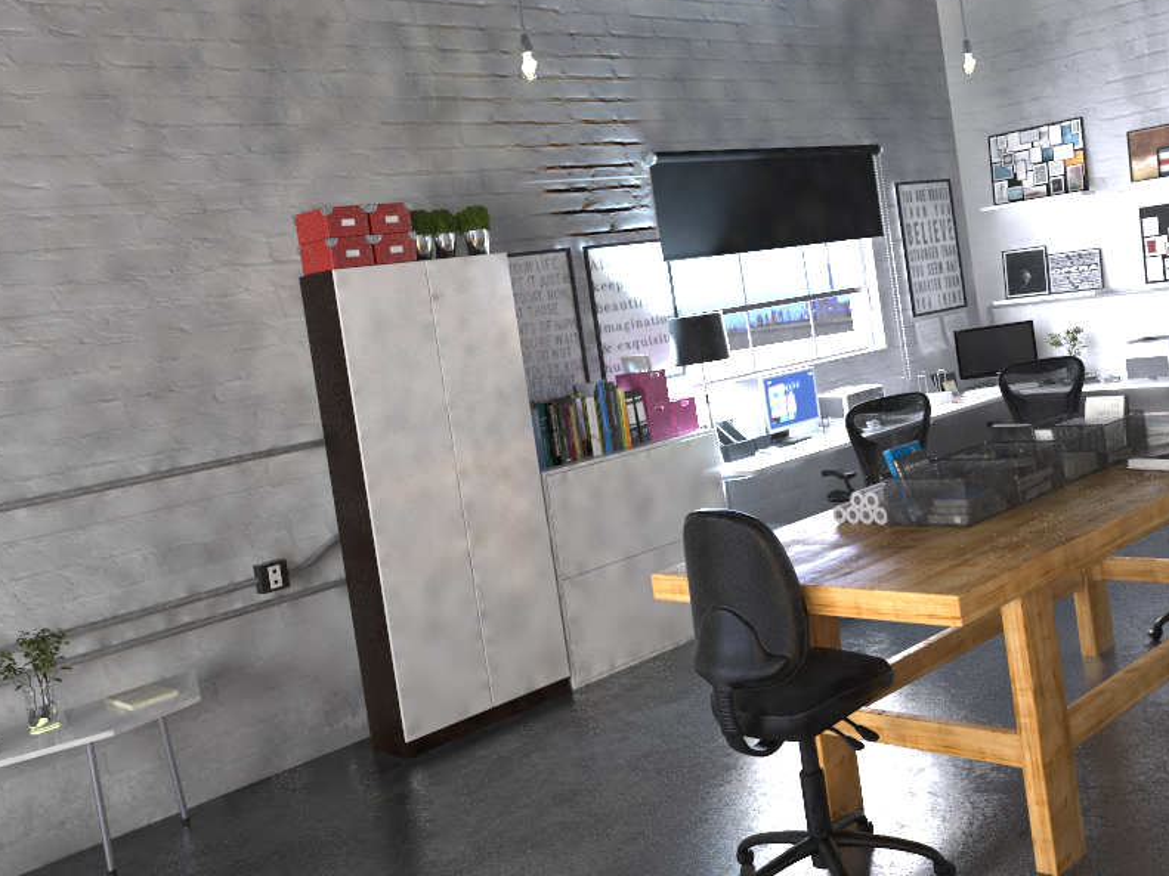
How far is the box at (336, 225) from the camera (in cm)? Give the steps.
Endpoints: (296, 229), (367, 218)
True size ≈ 30.4 cm
Size in pixels = √((367 − 296)² + (229 − 218)²) = 72 px
Focal length ≈ 1310 px
Depth = focal length × true size / size in pixels = 1310 × 30.4 / 72 = 553.1 cm
